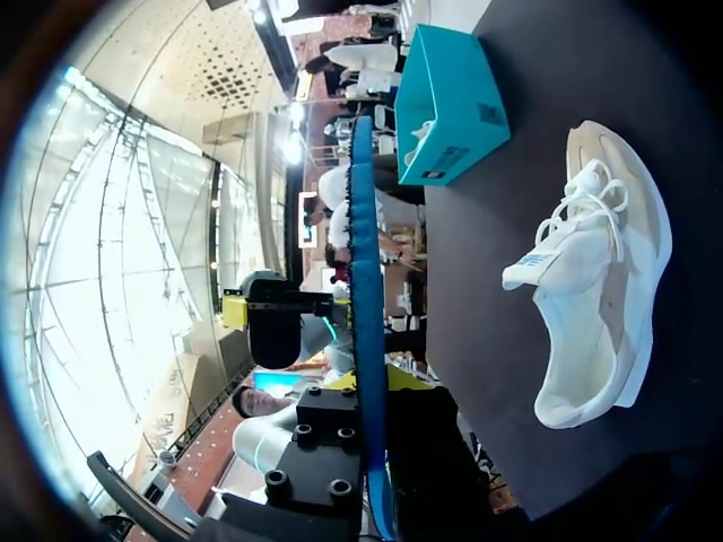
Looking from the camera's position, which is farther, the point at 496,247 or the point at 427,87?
the point at 427,87

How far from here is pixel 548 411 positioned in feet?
0.445

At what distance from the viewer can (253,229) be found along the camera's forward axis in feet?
19.552

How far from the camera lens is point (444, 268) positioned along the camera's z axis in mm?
726

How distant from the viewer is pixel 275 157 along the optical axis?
5.575 metres

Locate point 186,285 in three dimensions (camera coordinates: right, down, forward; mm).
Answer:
(-4250, 163, 4038)

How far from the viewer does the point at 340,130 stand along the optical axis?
12.891 ft

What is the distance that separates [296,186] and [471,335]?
6971 mm

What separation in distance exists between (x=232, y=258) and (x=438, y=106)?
21.774 ft

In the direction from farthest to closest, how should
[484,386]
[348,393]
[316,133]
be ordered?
[316,133], [484,386], [348,393]

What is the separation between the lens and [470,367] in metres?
0.537

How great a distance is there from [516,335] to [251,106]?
7.174 m

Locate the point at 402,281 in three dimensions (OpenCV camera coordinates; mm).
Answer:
(293, 47, 2822)

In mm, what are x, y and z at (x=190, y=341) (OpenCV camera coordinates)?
(-4061, 1381, 3828)

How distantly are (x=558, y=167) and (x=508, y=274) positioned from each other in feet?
0.753

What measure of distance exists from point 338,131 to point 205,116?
404.2cm

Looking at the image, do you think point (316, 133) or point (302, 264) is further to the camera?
point (302, 264)

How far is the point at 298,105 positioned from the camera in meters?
5.005

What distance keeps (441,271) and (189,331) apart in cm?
545.2

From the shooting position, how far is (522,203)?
1.054ft

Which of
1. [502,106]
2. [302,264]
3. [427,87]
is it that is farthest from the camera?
[302,264]

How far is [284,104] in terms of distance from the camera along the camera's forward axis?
480.4 cm

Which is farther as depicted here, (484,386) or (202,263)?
(202,263)
